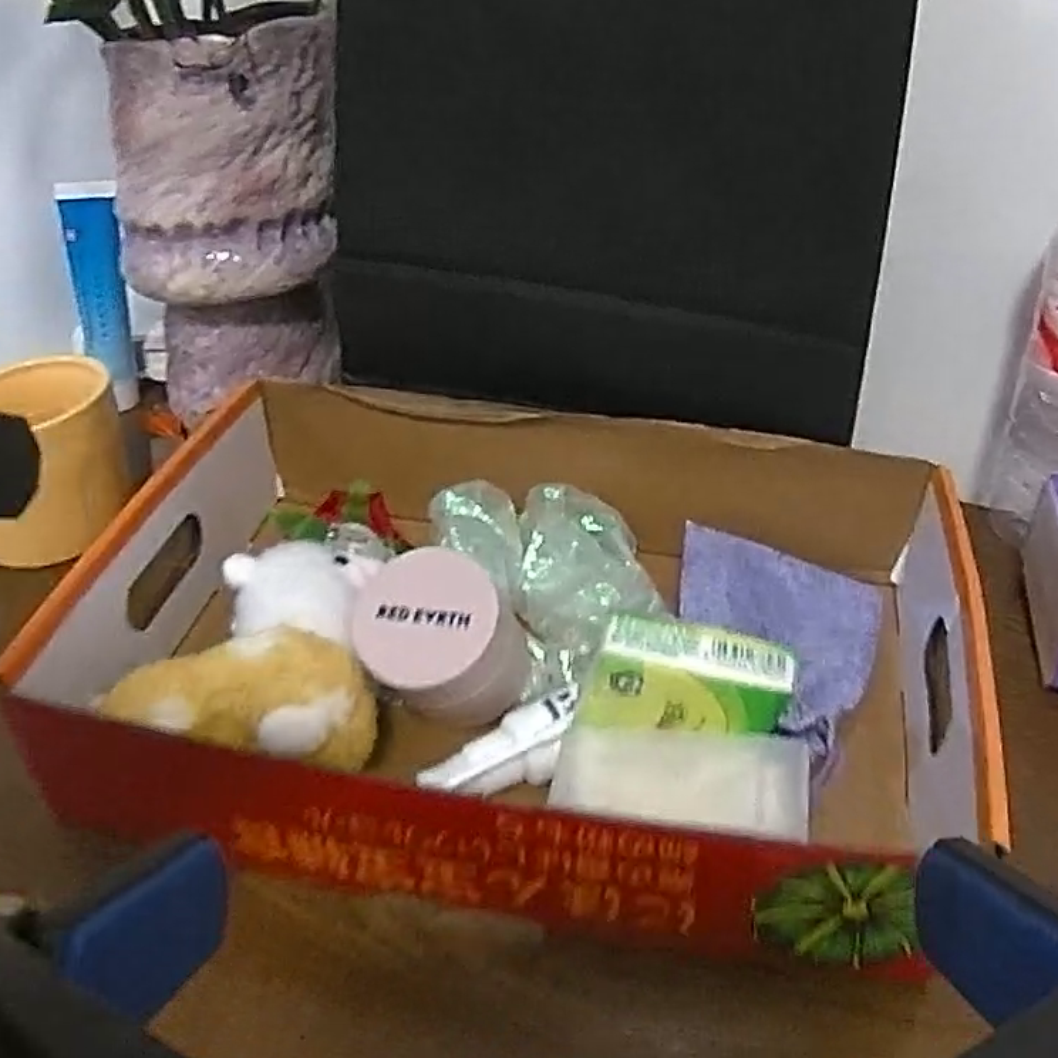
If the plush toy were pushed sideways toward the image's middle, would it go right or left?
right
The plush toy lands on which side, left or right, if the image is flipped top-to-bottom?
left
